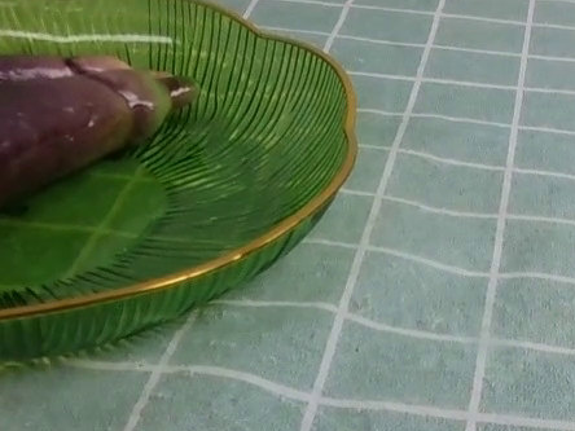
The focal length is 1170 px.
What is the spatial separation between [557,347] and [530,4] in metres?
0.311

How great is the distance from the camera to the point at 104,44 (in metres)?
0.518

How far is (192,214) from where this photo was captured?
17.57 inches

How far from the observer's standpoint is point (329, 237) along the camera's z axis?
1.399ft

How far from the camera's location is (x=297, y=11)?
2.058 ft

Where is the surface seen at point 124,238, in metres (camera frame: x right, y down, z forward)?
(-0.058, 0.009, 0.434)

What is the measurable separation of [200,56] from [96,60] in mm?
46

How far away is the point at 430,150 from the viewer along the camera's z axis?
49.2cm

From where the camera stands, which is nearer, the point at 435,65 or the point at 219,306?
the point at 219,306

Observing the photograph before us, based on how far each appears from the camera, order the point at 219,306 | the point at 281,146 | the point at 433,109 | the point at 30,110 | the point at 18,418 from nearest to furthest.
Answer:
1. the point at 18,418
2. the point at 219,306
3. the point at 30,110
4. the point at 281,146
5. the point at 433,109

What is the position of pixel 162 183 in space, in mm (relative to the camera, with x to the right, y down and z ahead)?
(-48, -12, 468)

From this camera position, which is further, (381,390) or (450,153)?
(450,153)

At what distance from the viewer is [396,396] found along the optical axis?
13.92 inches

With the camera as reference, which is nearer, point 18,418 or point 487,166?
point 18,418

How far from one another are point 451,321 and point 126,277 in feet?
0.364

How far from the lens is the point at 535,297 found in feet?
1.308

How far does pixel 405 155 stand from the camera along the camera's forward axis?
19.15 inches

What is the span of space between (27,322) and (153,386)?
0.043m

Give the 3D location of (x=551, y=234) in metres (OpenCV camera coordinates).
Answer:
(0.098, 0.007, 0.433)

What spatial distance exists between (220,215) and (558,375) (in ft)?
0.483

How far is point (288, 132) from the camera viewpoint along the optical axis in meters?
0.481

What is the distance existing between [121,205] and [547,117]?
0.634 ft

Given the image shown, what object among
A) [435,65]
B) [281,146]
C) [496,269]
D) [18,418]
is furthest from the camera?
[435,65]
